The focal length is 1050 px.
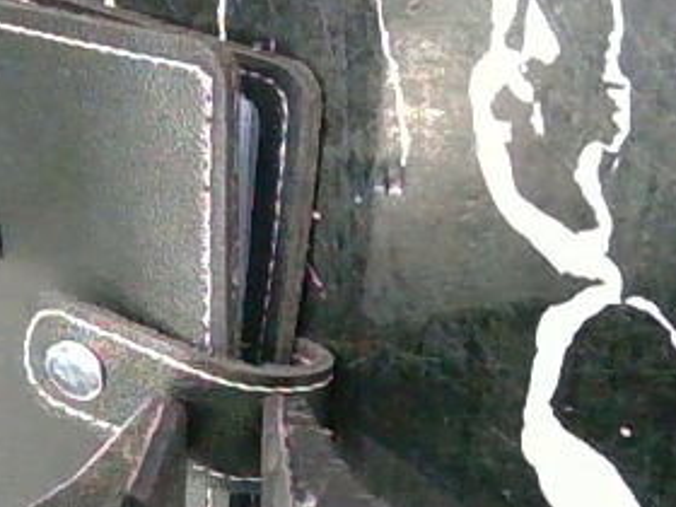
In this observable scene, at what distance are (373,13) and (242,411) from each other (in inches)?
2.23

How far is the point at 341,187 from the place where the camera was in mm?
144

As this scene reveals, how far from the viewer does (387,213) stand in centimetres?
14.0

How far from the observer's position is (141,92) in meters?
0.137

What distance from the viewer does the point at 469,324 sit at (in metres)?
0.136

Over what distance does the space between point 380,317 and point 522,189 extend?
3.0cm

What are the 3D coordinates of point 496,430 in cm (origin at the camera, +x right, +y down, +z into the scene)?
(2.1, 2.3, 13.9)

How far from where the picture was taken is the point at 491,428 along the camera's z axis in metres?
0.139

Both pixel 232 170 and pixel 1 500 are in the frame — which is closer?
pixel 232 170

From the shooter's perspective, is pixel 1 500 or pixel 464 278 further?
pixel 1 500

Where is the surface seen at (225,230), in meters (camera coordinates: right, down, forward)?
(-0.015, -0.003, 0.138)

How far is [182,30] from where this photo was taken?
154 millimetres

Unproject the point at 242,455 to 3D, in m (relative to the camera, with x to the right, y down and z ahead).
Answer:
(-0.014, 0.029, 0.149)

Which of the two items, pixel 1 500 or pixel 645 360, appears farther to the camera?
pixel 1 500

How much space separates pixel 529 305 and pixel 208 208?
0.043 meters

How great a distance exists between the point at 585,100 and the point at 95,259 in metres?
0.075

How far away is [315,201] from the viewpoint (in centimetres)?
14.7

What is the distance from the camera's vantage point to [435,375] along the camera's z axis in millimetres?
142

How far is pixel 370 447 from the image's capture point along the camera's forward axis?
0.506 ft

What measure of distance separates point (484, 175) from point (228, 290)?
3.8 cm

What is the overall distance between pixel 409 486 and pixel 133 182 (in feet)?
0.193
